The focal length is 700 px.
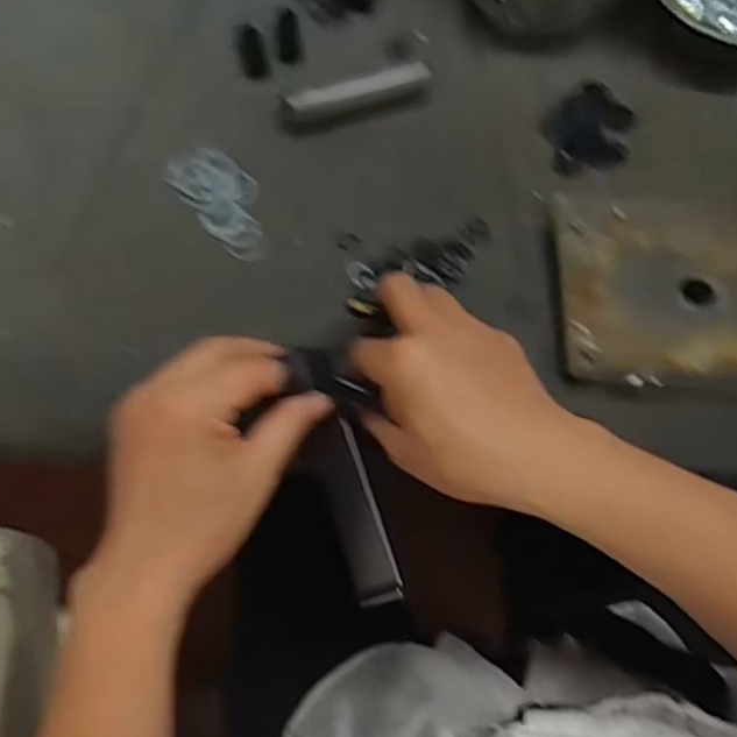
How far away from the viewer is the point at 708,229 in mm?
418

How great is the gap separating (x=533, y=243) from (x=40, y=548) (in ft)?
1.121

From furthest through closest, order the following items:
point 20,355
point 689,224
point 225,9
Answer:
1. point 225,9
2. point 689,224
3. point 20,355

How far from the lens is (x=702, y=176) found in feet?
1.450

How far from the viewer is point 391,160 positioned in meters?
0.443

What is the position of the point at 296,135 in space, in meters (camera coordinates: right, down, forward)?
(-0.046, -0.147, 0.442)

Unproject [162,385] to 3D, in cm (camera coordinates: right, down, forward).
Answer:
(-8.6, 0.7, 28.9)

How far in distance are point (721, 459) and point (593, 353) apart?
0.092 meters

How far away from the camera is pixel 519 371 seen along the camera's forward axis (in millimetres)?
322

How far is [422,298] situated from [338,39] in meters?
0.236

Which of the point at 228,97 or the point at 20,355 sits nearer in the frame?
the point at 20,355

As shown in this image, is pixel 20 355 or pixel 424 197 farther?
pixel 424 197

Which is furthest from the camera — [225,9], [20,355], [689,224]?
[225,9]

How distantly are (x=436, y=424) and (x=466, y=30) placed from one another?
31.4cm

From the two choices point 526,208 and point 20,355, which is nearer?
point 20,355

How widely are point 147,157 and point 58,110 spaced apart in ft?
0.227

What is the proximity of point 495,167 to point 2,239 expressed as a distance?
303 millimetres

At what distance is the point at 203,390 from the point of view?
0.954ft

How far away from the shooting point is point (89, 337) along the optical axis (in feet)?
1.271

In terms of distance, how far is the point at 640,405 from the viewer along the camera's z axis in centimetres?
38.8

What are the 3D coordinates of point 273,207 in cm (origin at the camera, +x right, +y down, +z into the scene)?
(-5.9, -9.8, 42.6)

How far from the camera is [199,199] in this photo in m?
0.420

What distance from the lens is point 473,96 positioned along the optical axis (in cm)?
46.2
